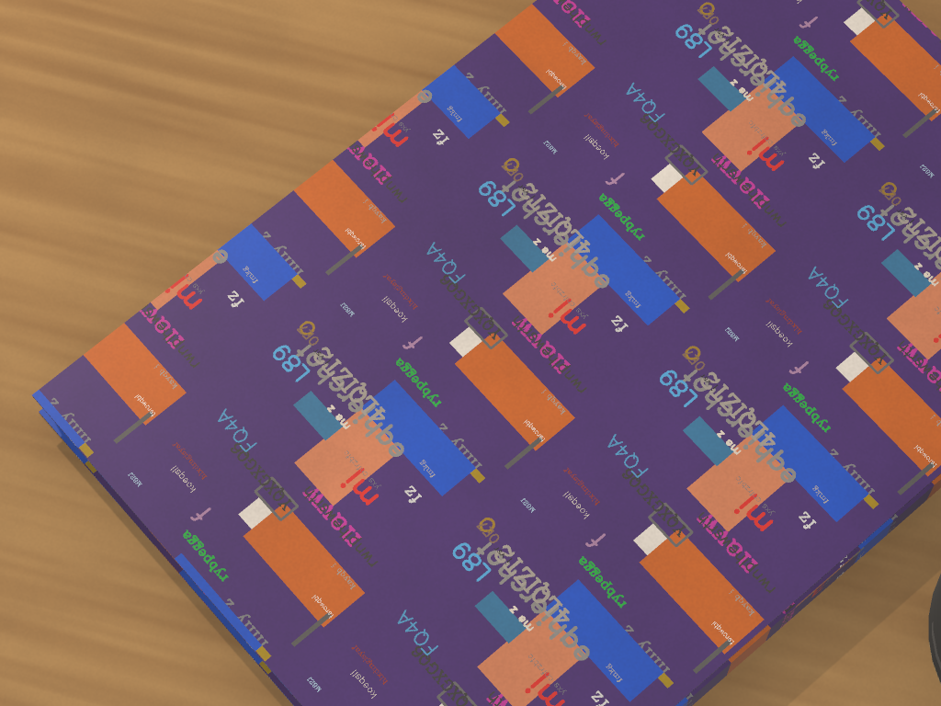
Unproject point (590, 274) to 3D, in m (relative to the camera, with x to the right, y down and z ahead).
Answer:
(0.031, -0.020, 0.723)

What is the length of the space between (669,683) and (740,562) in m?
0.035

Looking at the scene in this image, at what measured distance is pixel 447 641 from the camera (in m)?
0.689

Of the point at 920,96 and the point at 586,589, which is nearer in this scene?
the point at 586,589

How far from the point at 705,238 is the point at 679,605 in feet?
0.320

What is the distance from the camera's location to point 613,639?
68.9cm

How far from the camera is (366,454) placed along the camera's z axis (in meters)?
0.705

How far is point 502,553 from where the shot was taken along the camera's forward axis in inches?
27.42

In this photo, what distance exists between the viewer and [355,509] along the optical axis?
70.0 centimetres

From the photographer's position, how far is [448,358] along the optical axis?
71.5 centimetres

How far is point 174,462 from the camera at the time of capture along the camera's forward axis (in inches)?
27.73

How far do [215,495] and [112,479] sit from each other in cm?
2.6

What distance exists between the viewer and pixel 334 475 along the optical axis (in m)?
0.703

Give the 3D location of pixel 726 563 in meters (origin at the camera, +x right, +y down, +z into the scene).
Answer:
(0.063, 0.052, 0.696)

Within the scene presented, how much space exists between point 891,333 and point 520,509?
0.345 feet

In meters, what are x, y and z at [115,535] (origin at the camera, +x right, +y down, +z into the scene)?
(-0.089, 0.046, 0.712)

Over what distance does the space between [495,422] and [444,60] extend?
0.109 metres

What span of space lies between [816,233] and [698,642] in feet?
0.371

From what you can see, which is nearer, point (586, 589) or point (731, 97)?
point (586, 589)

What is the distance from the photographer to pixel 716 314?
71.9 centimetres
